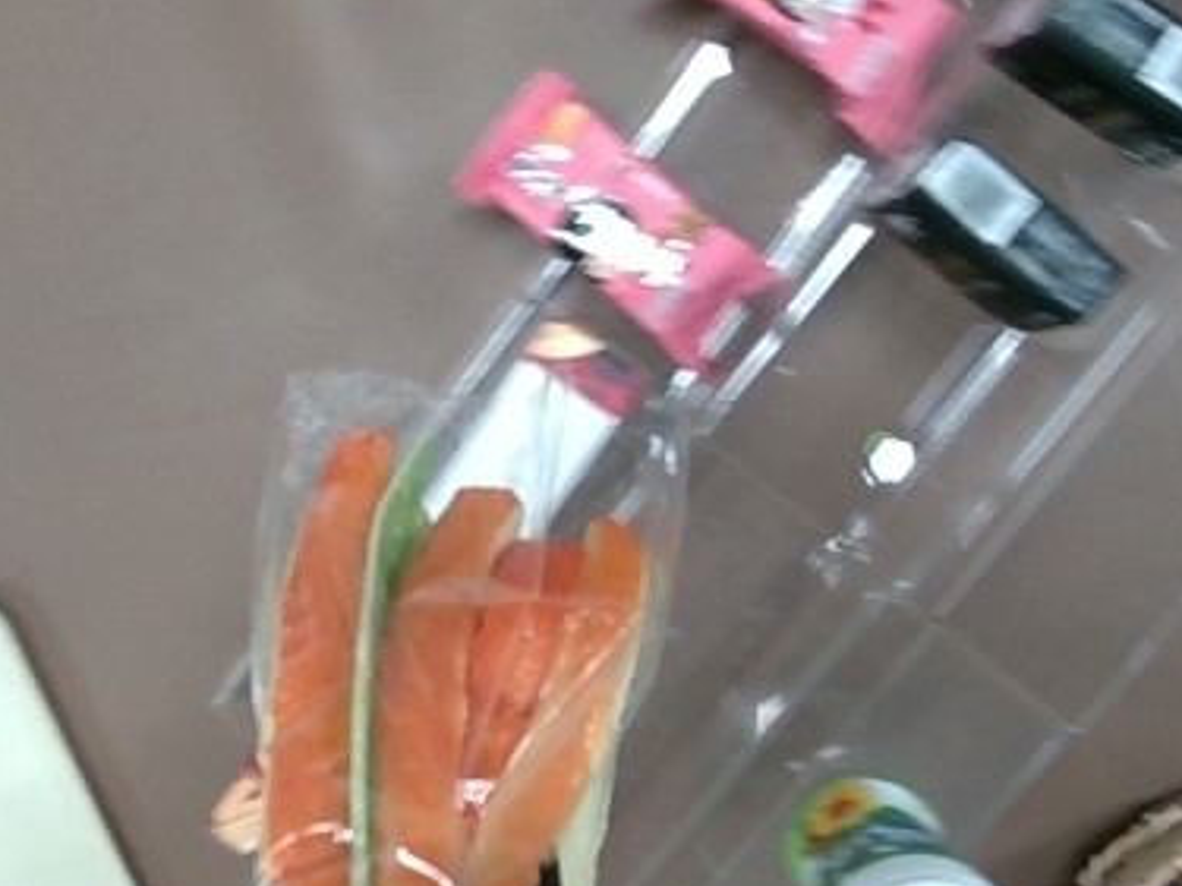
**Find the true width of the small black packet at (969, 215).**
3.9 centimetres

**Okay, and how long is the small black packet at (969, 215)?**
7.1 centimetres

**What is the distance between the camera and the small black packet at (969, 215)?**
38.2 centimetres

